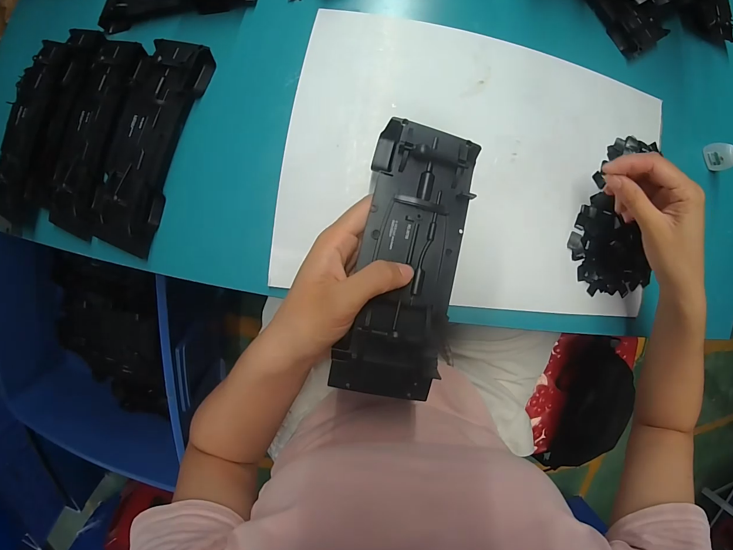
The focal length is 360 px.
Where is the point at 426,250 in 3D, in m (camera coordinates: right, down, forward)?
(0.041, -0.017, 0.243)

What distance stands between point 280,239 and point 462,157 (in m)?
0.158

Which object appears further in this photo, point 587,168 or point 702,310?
point 587,168

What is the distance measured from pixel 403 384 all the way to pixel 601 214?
240 millimetres

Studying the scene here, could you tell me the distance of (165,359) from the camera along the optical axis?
1.521 feet

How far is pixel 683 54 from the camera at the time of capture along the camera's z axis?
0.851ft

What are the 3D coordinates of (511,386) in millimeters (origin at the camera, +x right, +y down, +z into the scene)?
(177, 143, 414)

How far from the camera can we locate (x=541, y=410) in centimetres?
61.2

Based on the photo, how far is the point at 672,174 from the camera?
0.186m

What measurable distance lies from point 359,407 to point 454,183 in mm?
250

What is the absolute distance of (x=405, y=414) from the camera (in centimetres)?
34.5

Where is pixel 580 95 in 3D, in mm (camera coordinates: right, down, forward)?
(204, -177, 279)

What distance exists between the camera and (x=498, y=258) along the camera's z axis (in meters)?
0.301

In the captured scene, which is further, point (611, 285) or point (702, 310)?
point (611, 285)

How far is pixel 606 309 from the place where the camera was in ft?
1.014

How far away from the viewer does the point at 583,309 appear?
308 millimetres

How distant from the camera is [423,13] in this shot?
10.50 inches

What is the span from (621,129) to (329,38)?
304mm

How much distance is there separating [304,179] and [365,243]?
9.0 cm

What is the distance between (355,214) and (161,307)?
36.6cm

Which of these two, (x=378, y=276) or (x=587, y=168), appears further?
(x=587, y=168)
